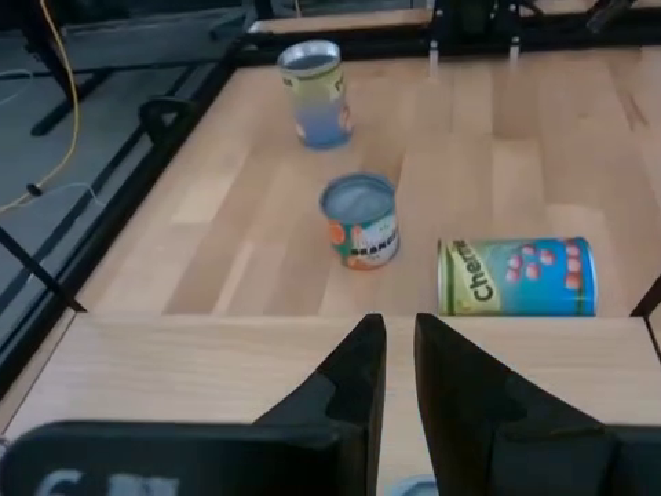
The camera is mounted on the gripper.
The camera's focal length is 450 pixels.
Looking at the picture, what's the actual width of the blue-and-yellow can seen at column 310, row 61? I need it in m. Return JSON.
Answer:
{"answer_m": 0.058}
Can u tell how long the blue-and-yellow can seen at column 310, row 61 is
I need it in m. Return JSON.
Answer:
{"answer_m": 0.114}
